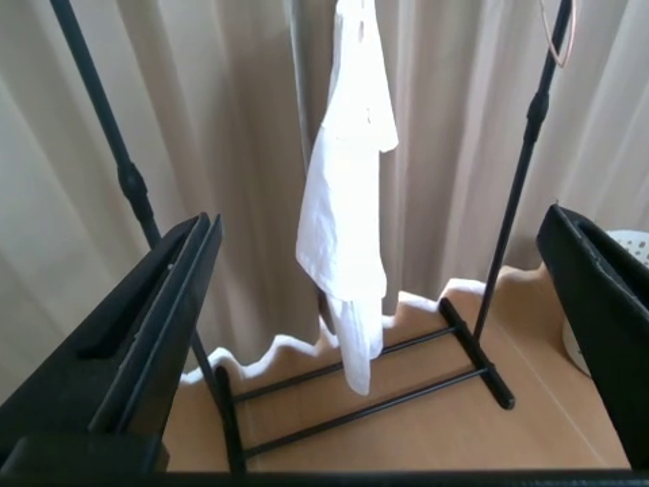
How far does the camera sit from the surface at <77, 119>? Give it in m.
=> 0.796 m
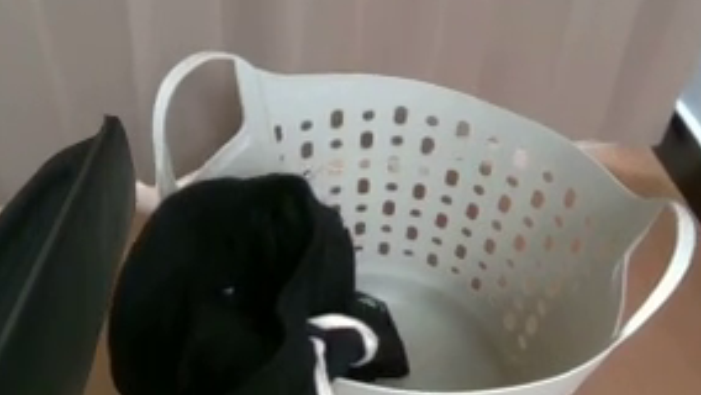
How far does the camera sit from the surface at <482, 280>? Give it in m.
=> 0.957 m
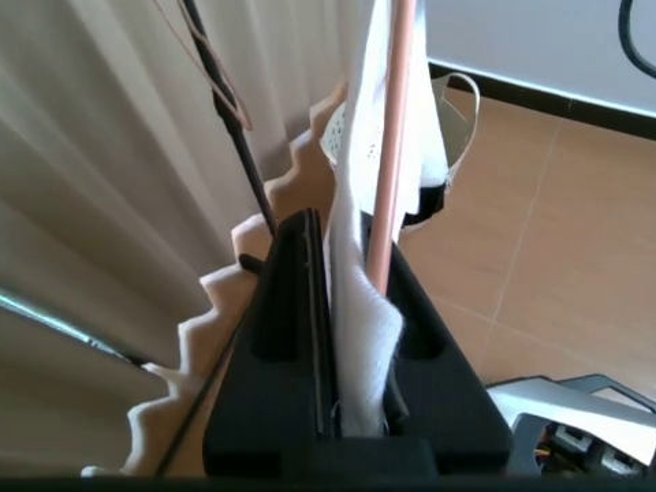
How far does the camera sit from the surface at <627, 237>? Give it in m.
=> 1.360 m
